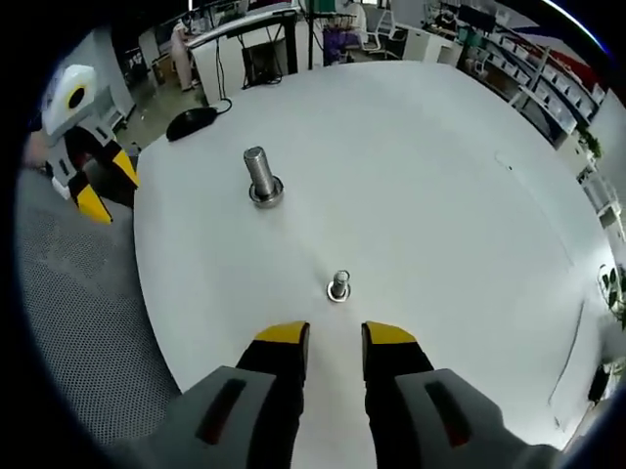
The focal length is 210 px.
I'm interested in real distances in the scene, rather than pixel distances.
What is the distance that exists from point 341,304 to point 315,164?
0.164 metres

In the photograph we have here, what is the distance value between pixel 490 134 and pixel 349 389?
0.529 metres

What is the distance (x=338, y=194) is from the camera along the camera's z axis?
0.222 meters

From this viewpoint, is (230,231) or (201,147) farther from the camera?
(201,147)

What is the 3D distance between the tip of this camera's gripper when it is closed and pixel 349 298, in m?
0.047

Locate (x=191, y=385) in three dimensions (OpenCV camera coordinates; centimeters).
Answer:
(-13.2, 14.9, 12.7)

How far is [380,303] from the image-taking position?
171 millimetres

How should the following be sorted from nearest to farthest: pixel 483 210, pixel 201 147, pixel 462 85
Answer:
pixel 483 210
pixel 201 147
pixel 462 85

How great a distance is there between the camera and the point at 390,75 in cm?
40.2

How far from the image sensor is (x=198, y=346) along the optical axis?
14.7cm

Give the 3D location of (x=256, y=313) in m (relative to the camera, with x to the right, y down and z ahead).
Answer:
(-0.061, 0.071, 0.166)

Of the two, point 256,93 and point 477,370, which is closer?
point 477,370

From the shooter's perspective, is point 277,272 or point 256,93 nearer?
point 277,272

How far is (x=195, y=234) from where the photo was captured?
19.9 centimetres

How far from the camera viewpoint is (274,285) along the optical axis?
178mm

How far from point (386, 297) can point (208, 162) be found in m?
0.283

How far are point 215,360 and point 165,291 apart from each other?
0.094m

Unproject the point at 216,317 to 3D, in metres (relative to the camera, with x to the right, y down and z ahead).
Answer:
(-0.102, 0.078, 0.162)

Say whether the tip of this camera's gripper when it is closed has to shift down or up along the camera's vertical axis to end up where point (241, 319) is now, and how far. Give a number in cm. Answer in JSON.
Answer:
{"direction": "down", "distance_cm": 2.2}

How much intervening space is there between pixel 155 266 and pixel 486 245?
400mm

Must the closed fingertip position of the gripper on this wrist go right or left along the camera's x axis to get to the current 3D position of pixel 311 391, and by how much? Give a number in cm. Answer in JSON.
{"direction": "left", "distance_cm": 2.3}

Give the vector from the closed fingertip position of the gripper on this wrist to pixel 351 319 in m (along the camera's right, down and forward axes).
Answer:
(0.011, 0.018, 0.038)

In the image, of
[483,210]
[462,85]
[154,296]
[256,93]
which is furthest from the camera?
[462,85]

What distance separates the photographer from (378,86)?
1.175ft

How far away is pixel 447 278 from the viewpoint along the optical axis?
18.0cm

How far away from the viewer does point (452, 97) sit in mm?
377

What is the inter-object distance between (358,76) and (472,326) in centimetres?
52.6
